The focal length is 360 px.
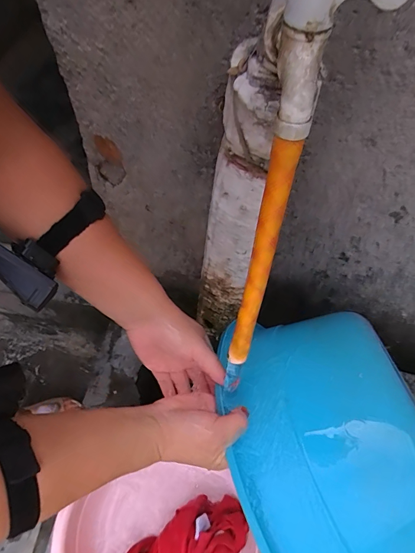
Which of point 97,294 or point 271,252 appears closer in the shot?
point 271,252

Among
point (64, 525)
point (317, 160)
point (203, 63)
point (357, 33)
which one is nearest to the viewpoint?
point (357, 33)

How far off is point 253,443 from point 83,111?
41.0 centimetres

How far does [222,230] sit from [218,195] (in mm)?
48

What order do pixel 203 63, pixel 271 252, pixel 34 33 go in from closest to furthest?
pixel 271 252 < pixel 203 63 < pixel 34 33

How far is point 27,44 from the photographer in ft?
1.638

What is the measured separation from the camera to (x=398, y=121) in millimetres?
385

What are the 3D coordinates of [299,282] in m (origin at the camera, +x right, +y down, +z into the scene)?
(0.168, 0.014, 0.673)

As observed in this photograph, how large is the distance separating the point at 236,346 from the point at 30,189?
226mm

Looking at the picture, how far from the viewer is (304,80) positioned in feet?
0.696

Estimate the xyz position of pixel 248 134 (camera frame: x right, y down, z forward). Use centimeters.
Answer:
(3.4, -12.0, 31.8)

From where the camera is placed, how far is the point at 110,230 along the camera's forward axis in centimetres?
35.7

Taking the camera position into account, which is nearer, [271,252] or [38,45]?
[271,252]

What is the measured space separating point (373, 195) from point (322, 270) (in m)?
0.182

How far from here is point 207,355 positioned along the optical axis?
38.4 centimetres

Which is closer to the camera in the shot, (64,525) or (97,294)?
(97,294)

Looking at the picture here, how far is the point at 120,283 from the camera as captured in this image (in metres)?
0.358

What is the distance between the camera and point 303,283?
672mm

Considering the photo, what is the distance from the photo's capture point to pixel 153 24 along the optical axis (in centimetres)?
33.6

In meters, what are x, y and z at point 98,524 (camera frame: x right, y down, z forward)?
(-0.204, 0.465, 0.642)

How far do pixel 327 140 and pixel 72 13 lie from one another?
0.910 ft

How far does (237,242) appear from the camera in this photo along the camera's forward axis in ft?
1.436

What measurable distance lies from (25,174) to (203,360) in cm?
24.1
